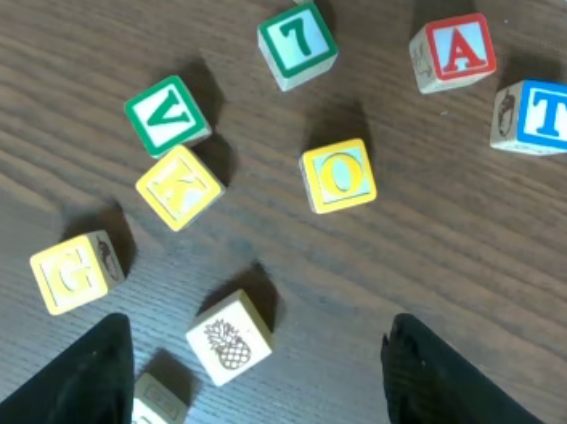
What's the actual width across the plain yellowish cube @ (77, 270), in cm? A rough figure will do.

Approx. 4 centimetres

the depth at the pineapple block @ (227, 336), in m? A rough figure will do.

Approx. 0.24 metres

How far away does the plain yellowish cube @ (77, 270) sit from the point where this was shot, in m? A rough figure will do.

Approx. 0.24 metres

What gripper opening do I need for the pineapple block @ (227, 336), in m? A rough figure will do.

Approx. 0.03 metres

